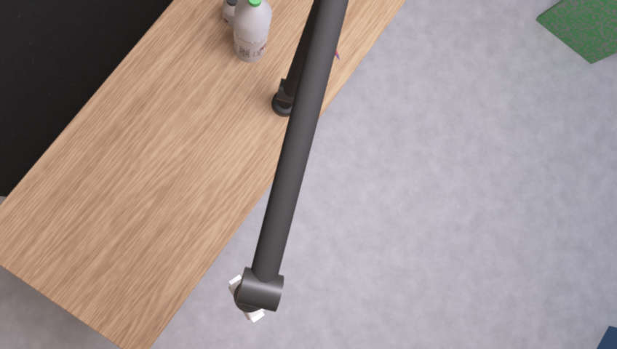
Is the spot at pixel <324, 266> or is the bottle at <251, 29> the farther one from the camera?
The spot at pixel <324, 266>.
Which sits closer to the camera, the spot at pixel <283, 90> or the spot at pixel <278, 249>, in this frame?
The spot at pixel <278, 249>.
Say the depth of the spot at pixel <376, 297>. [meters]
2.21 metres.
What's the distance to the spot at pixel <423, 176> from the camera position (meters)?
2.31 metres.
How far does the spot at pixel <467, 102> lie from the point of view of this shot (meters)?
2.38 metres.
What's the depth of the spot at pixel <583, 113> in this frame (meters)?
2.47 metres.
